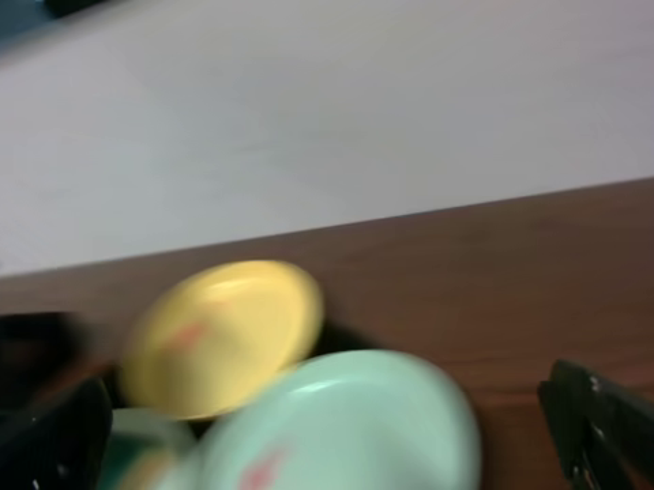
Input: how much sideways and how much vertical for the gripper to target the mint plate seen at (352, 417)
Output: 0.025 meters right and 0.168 meters down
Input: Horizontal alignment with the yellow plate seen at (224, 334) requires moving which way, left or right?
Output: left
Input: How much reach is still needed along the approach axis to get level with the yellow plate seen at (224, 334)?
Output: 0.286 meters
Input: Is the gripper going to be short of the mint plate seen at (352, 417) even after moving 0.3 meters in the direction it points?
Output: no
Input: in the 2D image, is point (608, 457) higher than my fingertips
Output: no
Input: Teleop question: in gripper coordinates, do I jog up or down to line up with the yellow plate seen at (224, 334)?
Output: down
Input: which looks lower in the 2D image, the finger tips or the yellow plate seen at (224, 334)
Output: the finger tips
